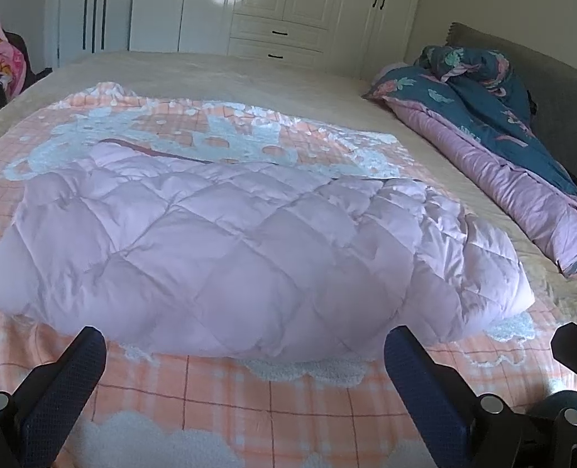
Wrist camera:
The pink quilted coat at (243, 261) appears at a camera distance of 26.7cm.
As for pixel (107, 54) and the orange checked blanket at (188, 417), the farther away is pixel (107, 54).
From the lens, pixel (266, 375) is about 30.4cm away.
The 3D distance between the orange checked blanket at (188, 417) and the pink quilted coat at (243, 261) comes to 14.0cm.
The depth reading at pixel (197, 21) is 227.7cm.
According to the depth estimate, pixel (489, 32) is 181.0cm from the camera.
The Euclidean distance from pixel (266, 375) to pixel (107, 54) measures 170.3cm.
